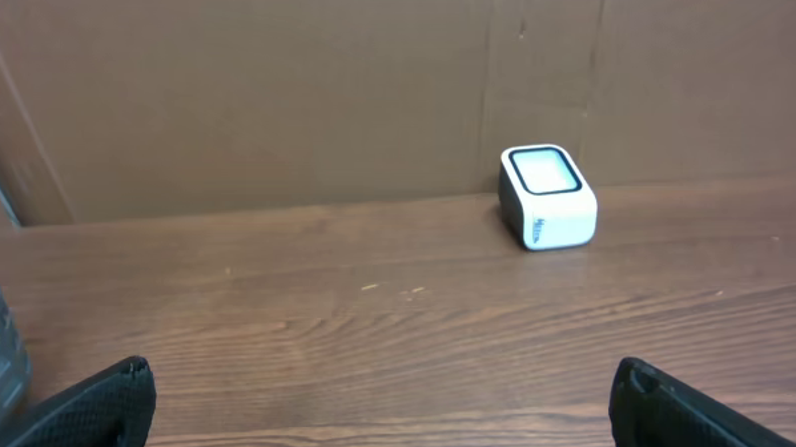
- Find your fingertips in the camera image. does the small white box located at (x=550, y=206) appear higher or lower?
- Higher
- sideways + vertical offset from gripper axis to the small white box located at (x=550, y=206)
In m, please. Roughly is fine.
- Right: 0.20 meters, down: 0.12 meters
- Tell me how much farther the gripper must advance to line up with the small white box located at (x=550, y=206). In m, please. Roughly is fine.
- 0.38 meters
